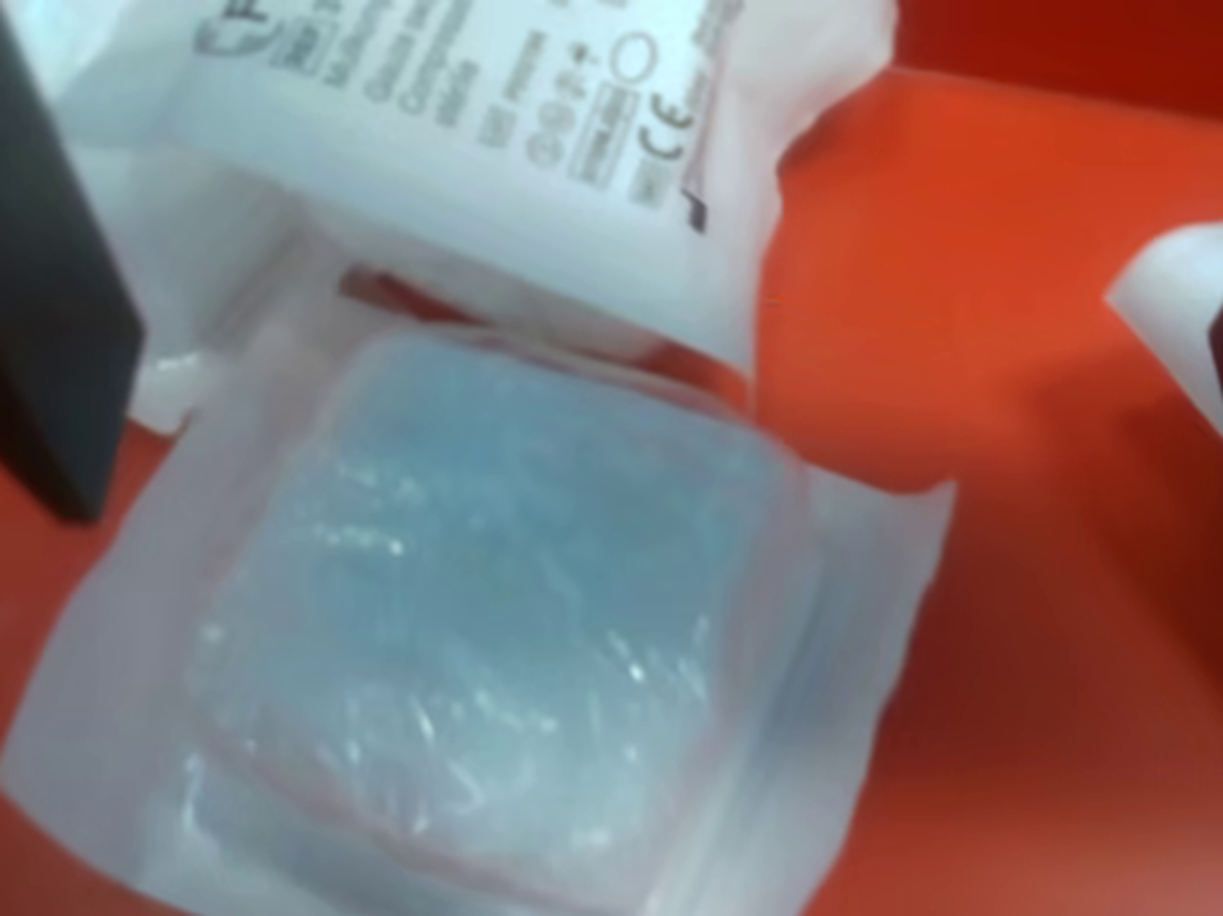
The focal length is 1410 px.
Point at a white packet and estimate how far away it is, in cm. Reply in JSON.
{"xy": [206, 769], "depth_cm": 13.8}
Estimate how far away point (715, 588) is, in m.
0.13
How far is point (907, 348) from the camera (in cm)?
16.9
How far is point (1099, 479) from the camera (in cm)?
15.9
